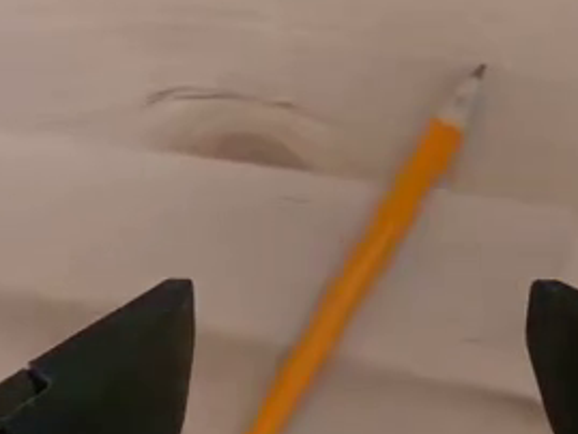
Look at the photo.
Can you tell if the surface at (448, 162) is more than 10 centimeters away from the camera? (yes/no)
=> Yes.
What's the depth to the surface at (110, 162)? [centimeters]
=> I'd estimate 16.0 centimeters.
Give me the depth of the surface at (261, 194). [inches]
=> Estimated at 6.1 inches.
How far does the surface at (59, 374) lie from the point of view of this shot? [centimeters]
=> It's roughly 7.4 centimeters from the lens.
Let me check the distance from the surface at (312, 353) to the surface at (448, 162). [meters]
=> Around 0.052 meters, point to point.
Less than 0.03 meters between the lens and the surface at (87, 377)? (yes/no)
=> No.
